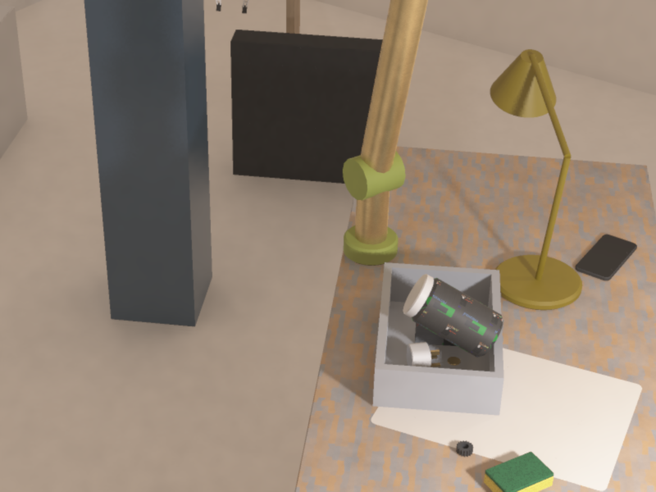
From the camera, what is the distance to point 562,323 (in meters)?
2.257

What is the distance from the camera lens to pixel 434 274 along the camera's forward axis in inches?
88.83

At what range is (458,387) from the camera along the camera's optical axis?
202.3cm

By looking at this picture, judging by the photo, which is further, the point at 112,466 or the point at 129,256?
the point at 129,256

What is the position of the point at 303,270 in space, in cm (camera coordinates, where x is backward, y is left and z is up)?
(-396.3, 7.4, -7.4)

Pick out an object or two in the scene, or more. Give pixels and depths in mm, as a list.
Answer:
- phone (606, 257): 2419 mm
- gear (464, 448): 1962 mm

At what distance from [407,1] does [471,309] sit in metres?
0.501

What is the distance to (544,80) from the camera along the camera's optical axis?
2242mm

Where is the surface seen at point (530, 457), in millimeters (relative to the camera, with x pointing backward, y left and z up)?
(-1928, -301, -315)

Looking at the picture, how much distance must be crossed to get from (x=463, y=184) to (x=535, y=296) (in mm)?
430

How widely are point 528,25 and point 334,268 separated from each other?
174.4 cm

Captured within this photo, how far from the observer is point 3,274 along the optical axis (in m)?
3.908

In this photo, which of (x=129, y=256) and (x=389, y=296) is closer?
(x=389, y=296)

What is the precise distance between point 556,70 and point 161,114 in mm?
2319

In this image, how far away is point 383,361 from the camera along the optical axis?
80.09 inches

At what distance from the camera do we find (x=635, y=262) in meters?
2.423

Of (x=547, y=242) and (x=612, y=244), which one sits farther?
(x=612, y=244)

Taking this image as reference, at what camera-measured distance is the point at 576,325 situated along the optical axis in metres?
2.253
